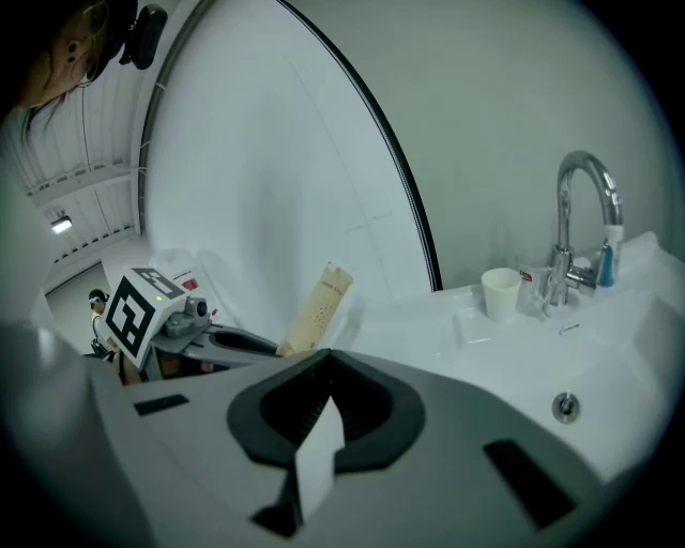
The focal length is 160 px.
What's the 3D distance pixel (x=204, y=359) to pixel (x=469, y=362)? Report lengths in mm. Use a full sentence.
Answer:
The real-world distance between pixel (x=204, y=359) and pixel (x=469, y=362) is approximately 350 mm.
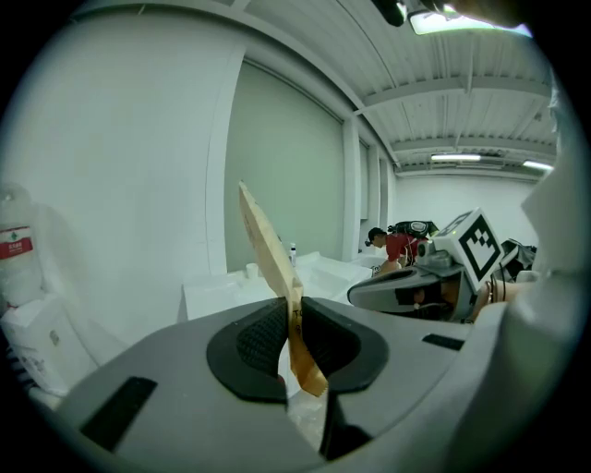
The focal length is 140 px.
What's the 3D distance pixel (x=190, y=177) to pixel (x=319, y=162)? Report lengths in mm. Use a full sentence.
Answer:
The real-world distance between pixel (x=190, y=177) and pixel (x=319, y=162) is approximately 1234 mm.
